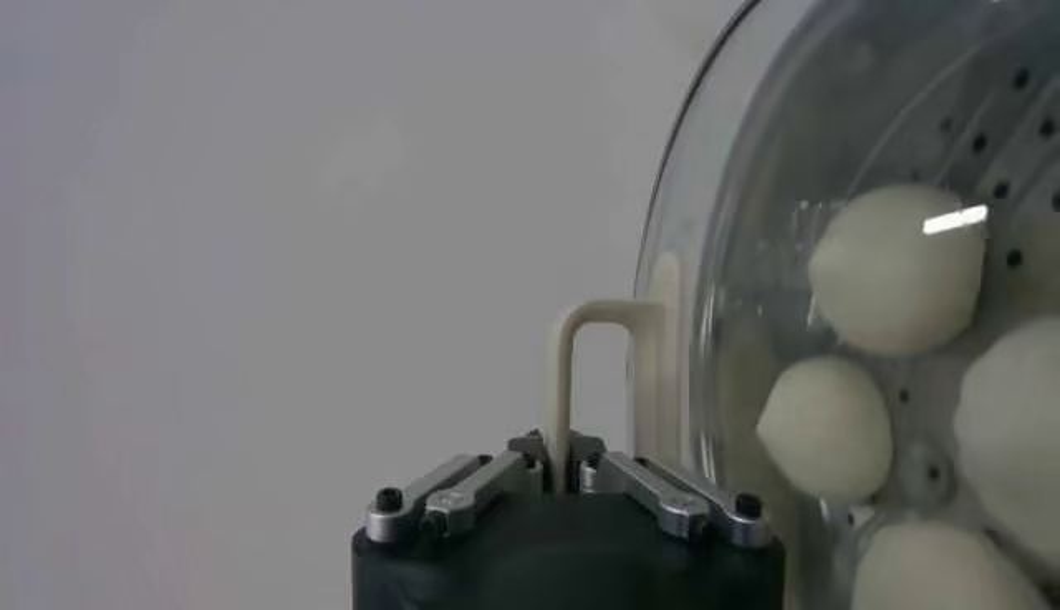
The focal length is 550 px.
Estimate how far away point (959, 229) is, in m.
0.211
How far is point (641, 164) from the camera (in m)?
0.534
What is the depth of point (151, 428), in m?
0.510
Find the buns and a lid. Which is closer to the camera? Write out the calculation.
Buns: pixel (895, 267), depth ≈ 21.6 cm
Lid: pixel (828, 251), depth ≈ 25.7 cm
Comparison: 21.6 < 25.7
Closer to the camera: buns
